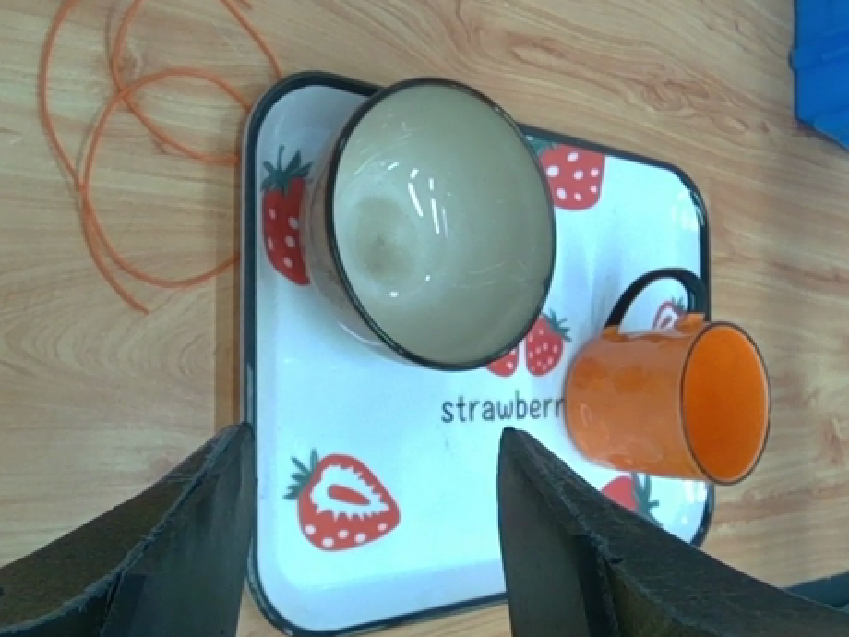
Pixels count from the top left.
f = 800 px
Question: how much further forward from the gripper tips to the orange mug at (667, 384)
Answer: About 173 mm.

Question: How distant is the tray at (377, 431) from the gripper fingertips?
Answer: About 257 mm.

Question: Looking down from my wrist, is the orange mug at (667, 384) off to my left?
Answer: No.

